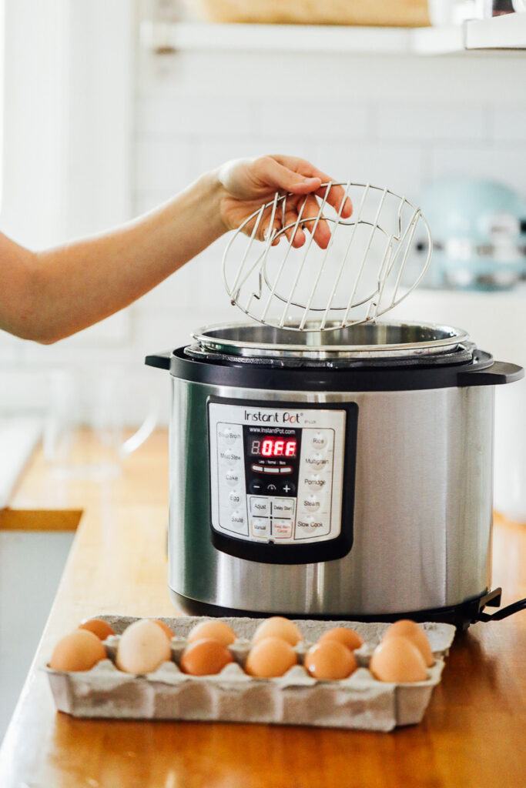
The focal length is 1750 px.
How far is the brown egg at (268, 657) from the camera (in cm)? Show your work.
Edge pixels: (246, 660), (296, 659)
Actual size ≈ 3.8 cm
Apparent size = sqrt((296 - 246)^2 + (660 - 659)^2) = 50 px
Distance = focal length * actual size / apparent size = 1750 * 3.8 / 50 = 133.0 cm
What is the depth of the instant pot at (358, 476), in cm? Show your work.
Edge pixels: (155, 367), (522, 367)
Actual size ≈ 29.5 cm
Apparent size = 522 - 155 = 367 px
Distance = focal length * actual size / apparent size = 1750 * 29.5 / 367 = 140.7 cm
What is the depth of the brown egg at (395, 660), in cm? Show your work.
Edge pixels: (369, 667), (428, 667)
Actual size ≈ 4.3 cm
Apparent size = 428 - 369 = 59 px
Distance = focal length * actual size / apparent size = 1750 * 4.3 / 59 = 127.5 cm
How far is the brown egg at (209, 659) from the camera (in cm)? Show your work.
Edge pixels: (180, 658), (231, 658)
Actual size ≈ 3.8 cm
Apparent size = 231 - 180 = 51 px
Distance = focal length * actual size / apparent size = 1750 * 3.8 / 51 = 130.4 cm
